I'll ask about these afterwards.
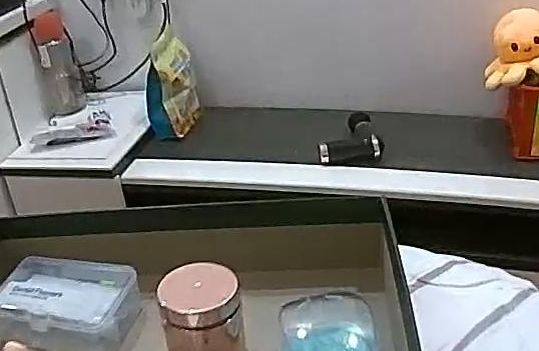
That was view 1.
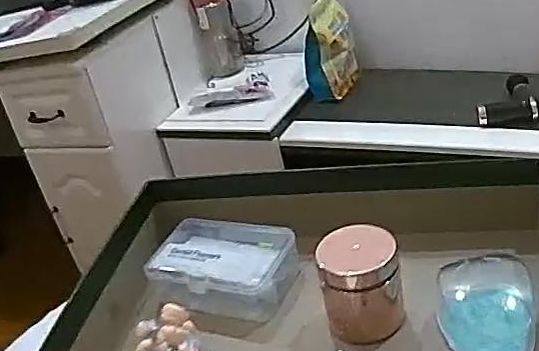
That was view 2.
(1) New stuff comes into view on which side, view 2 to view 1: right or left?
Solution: Right
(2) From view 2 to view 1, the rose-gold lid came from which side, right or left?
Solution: Right
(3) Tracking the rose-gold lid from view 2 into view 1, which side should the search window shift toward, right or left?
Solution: Left
